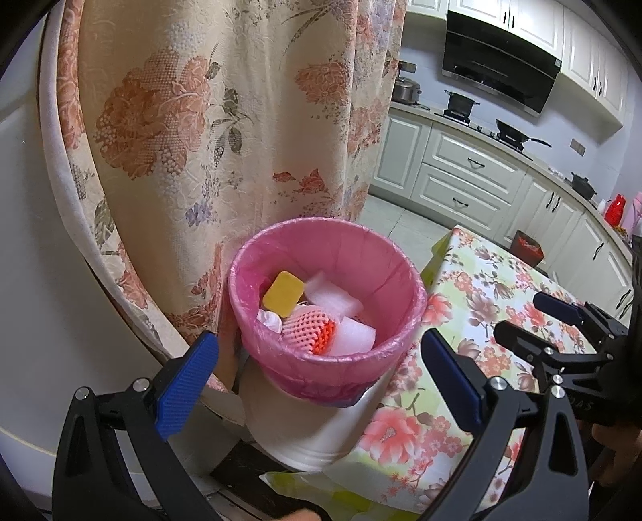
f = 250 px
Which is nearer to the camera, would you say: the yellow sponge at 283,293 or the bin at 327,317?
The bin.
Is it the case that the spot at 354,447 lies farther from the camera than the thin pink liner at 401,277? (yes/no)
No.
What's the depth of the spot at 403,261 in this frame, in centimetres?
Around 33.3 centimetres.
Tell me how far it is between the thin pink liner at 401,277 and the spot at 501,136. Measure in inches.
Around 72.1 inches.
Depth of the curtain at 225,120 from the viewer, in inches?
Around 8.1 inches.
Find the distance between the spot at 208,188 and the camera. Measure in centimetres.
Around 20.5 centimetres.
